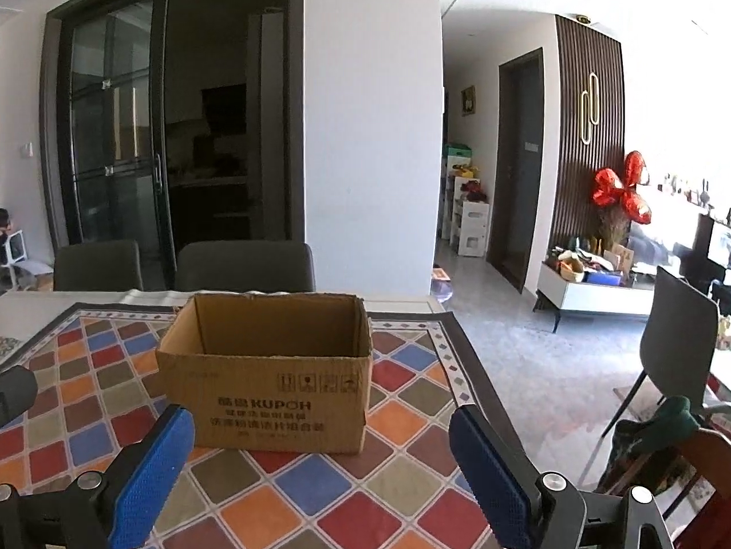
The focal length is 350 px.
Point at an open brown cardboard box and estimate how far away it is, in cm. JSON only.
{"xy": [271, 393], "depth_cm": 36.1}
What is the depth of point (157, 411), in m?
0.47
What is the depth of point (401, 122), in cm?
133.2
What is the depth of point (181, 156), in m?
2.56
